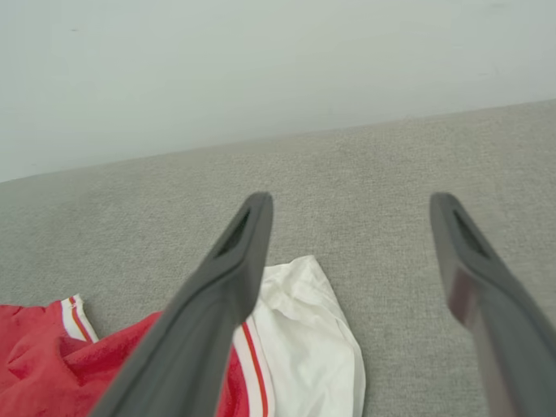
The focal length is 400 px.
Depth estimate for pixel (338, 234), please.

I'd estimate 12.9 inches.

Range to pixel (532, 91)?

The depth is 21.8 inches.

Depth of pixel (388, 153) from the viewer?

It's 15.8 inches away.

